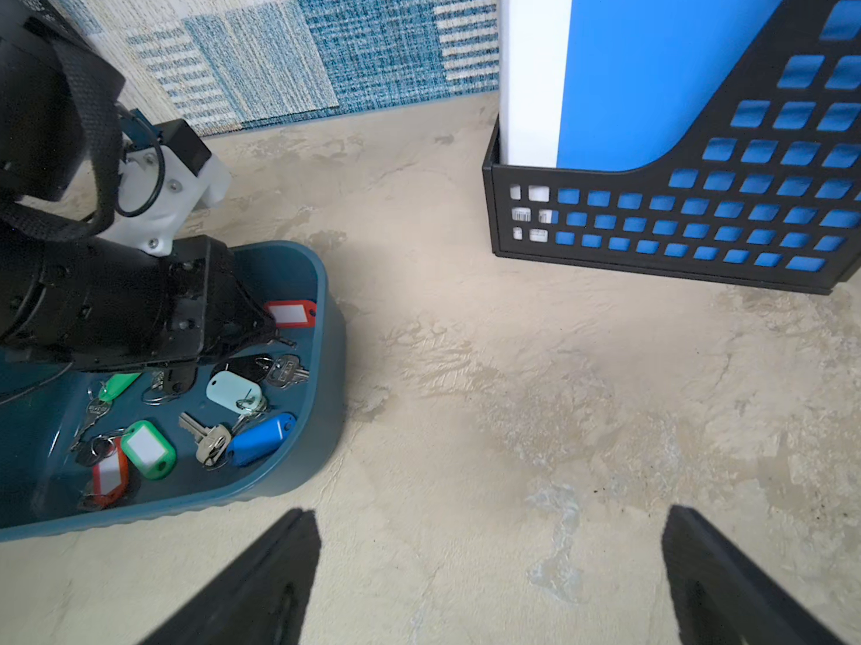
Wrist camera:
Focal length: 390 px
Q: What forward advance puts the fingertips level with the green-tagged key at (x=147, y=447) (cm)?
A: 14.6 centimeters.
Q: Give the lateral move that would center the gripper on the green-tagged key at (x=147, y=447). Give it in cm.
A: Left: 24.6 centimeters.
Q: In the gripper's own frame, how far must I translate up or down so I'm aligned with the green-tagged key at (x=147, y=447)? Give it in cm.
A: Down: 12.0 centimeters.
